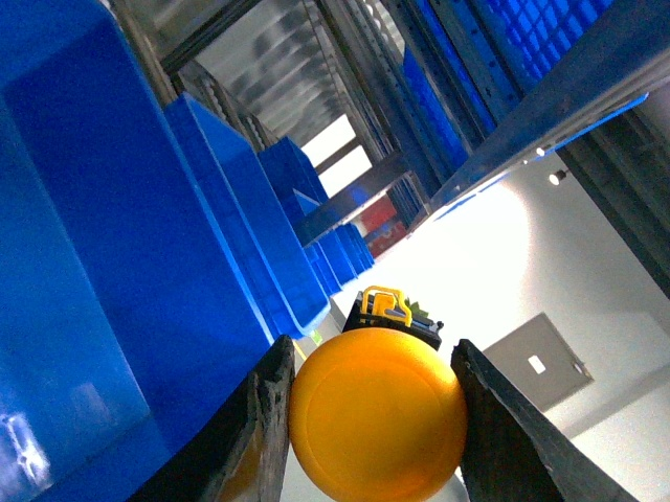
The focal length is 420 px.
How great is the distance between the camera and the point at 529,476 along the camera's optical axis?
0.064 meters

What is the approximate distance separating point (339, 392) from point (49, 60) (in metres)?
0.559

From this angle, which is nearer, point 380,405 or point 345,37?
point 380,405

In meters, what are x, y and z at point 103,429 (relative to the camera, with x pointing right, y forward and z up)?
(-0.215, 0.385, -0.160)

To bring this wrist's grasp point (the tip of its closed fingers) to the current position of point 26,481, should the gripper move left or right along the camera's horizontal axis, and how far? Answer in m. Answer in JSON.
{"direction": "left", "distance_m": 0.237}

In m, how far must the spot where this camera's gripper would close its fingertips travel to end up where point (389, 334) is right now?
0.013

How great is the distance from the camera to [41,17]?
1.403 feet

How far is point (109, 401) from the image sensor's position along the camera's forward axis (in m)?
0.406

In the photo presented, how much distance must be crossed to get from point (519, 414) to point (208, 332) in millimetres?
420

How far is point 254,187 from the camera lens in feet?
2.978

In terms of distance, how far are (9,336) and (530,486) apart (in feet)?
1.396

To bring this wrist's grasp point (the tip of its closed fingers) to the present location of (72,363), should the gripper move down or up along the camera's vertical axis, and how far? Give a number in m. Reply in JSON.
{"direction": "down", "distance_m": 0.080}

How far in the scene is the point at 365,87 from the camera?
100.6 cm

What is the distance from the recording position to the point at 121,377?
17.14 inches

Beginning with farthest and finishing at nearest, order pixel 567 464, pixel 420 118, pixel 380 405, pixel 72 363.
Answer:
pixel 420 118, pixel 72 363, pixel 380 405, pixel 567 464

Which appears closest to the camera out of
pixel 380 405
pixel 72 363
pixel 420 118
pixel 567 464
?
pixel 567 464

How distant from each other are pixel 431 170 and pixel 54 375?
2.598ft

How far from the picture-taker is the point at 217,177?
23.73 inches

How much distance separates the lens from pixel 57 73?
46.6cm

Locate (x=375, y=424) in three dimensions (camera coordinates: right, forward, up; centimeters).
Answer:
(0.8, 8.3, -3.3)

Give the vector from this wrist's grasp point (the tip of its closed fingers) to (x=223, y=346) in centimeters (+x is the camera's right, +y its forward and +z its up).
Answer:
(-12.9, 35.0, -7.6)

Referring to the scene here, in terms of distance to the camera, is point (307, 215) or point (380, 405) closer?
point (380, 405)

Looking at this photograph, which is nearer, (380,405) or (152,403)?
(380,405)

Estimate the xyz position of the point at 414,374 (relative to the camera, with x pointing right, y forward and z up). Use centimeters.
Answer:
(1.6, 8.4, -2.4)

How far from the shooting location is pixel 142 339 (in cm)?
45.5

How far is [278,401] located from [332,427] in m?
0.015

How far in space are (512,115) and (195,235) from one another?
328 millimetres
